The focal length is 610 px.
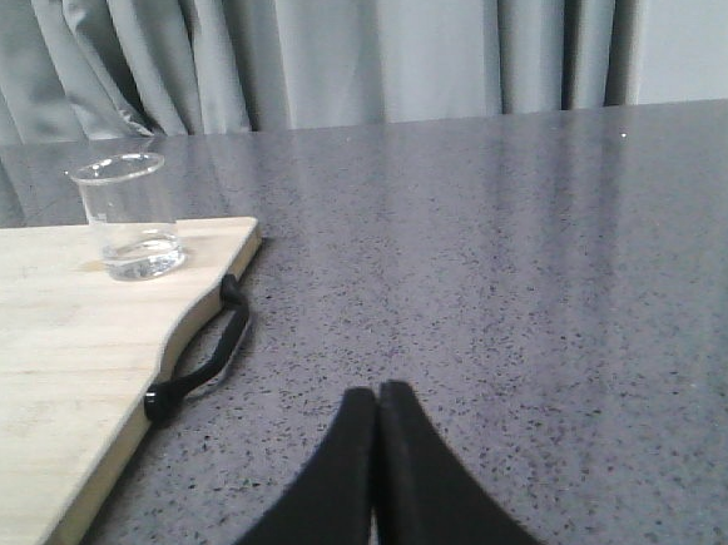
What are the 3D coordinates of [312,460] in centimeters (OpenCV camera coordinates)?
(-0.7, 2.6, 8.7)

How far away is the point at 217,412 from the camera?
0.263 meters

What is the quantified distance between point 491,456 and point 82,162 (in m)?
0.595

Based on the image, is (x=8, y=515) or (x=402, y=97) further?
(x=402, y=97)

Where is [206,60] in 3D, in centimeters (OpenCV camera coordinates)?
(-17.9, -24.1, 70.5)

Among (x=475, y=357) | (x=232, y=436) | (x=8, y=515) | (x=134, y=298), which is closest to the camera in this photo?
(x=8, y=515)

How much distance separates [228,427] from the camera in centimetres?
25.3

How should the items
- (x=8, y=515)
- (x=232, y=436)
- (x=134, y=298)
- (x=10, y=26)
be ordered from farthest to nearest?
(x=10, y=26), (x=134, y=298), (x=232, y=436), (x=8, y=515)

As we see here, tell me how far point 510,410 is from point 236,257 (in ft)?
0.638

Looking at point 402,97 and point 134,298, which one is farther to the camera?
point 402,97

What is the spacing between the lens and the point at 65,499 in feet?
0.660

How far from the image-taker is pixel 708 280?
32.0cm

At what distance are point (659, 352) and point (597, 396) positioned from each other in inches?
1.77

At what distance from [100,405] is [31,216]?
34.1 cm

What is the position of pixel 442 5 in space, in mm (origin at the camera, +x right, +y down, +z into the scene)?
(85, -287, 656)

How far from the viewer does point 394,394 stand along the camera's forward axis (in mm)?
108

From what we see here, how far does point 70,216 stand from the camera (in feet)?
1.685

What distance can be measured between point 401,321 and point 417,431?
220 millimetres

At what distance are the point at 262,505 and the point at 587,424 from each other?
12.3cm

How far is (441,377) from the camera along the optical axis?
26.8cm

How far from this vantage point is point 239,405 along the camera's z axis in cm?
26.5

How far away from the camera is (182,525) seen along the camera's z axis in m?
0.210

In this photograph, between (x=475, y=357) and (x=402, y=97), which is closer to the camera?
(x=475, y=357)
